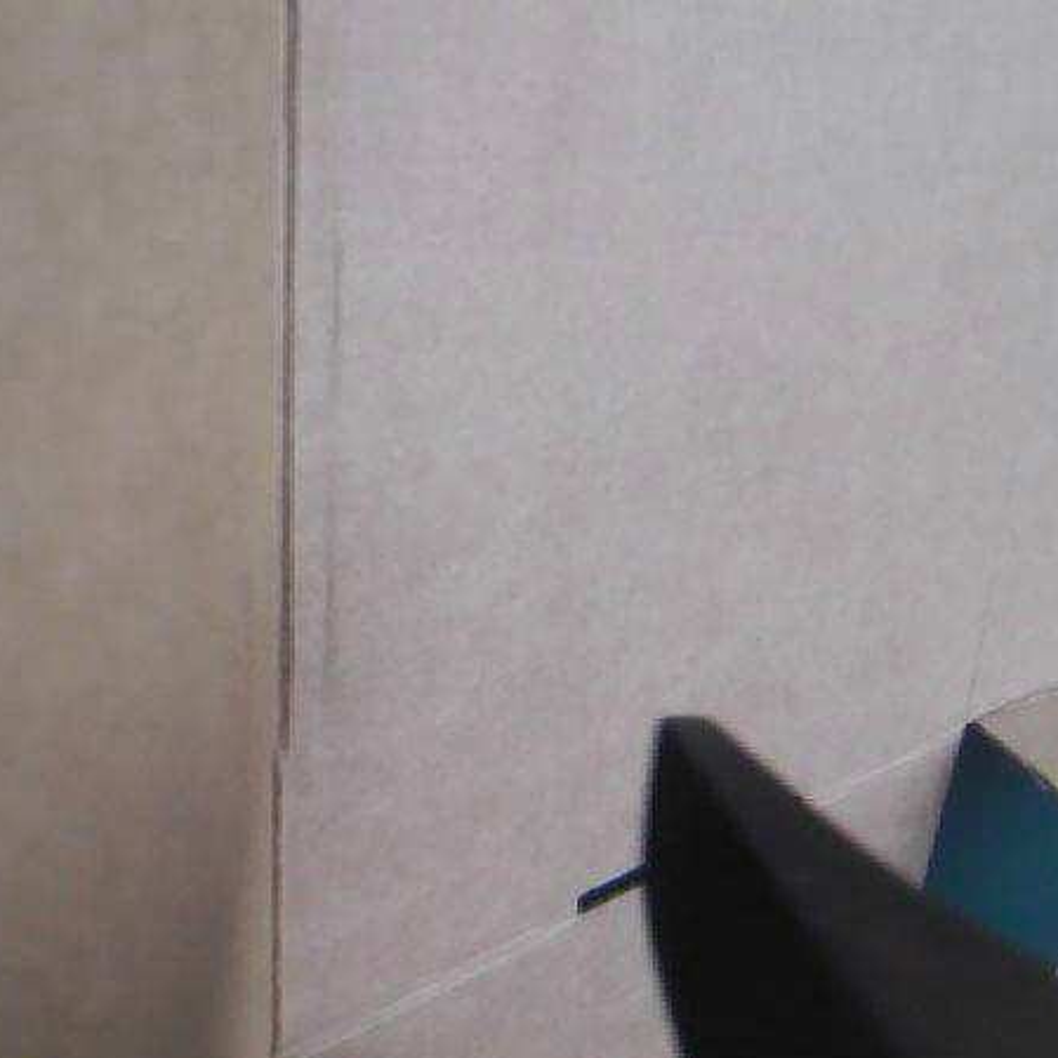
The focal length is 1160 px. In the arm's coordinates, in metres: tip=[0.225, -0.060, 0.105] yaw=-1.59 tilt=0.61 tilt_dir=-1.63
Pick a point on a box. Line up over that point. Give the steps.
Box: pixel (590, 425)
Spot straight below the gripper: (224, 665)
Gap right in the picture ~ 0.065 m
Gap up in the picture ~ 0.018 m
Picture right, in the arm's axes = (cos(yaw), sin(yaw)) = (cos(-1.59), sin(-1.59)) = (-0.019, -1.000)
Picture up, in the arm's axes = (-sin(yaw), cos(yaw)) = (1.000, -0.019)
Move = gap right * picture right + gap up * picture up = 0.065 * (-0.019, -1.000) + 0.018 * (1.000, -0.019) = (0.017, -0.065) m
Target = tip + move = (0.225, -0.060) + (0.017, -0.065) = (0.242, -0.125) m
Length of the move = sqrt(0.017**2 + (-0.065)**2) = 0.067 m
Lined up to begin with (within 0.02 m)? 0.067 >= 0.02, so no
